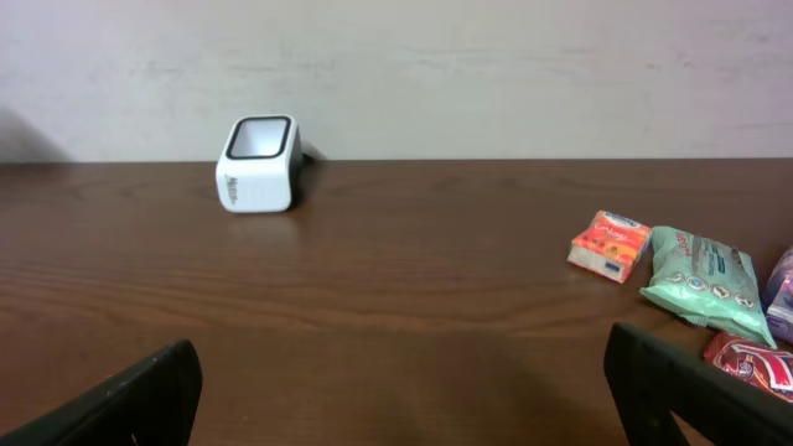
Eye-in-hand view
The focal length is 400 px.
Q: Q: how far are the fingertips from the orange tissue pack seen at x=607, y=249, in millimetres? A rough figure will do.
A: 337
Q: Q: how far are the fingertips from the packet seen at x=703, y=283, in millimetres? A rough figure will do.
A: 321
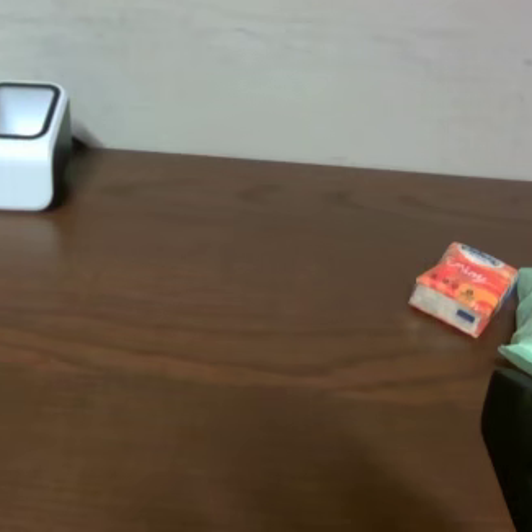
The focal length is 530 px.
Q: Q: how far are the fingertips from the orange packet seen at x=462, y=288, in millimetres? A rough figure will do.
A: 340
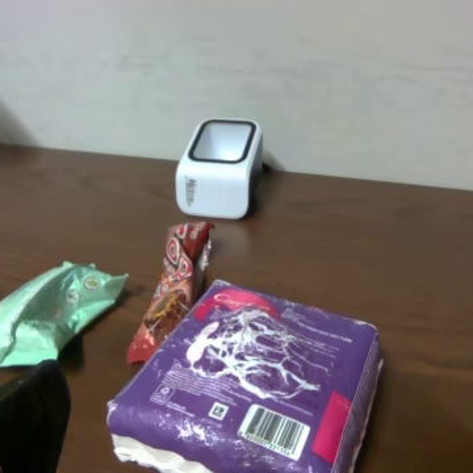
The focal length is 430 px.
Q: Q: how far are the fingertips from the white barcode scanner seen at x=218, y=168, in millimetres? A rough figure will do.
A: 390
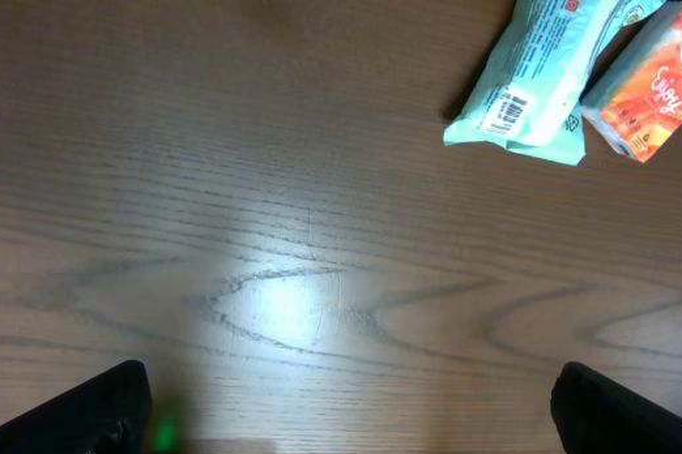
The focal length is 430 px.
Q: Q: how far are the fingertips from the orange tissue pack seen at x=678, y=59, in millimetres? A rough figure will do.
A: 254
